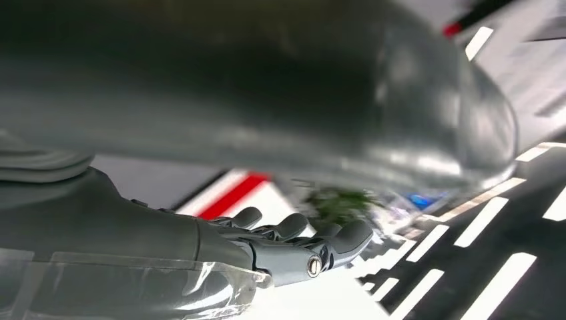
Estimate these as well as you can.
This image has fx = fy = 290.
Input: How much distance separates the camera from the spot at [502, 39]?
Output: 139.0 cm
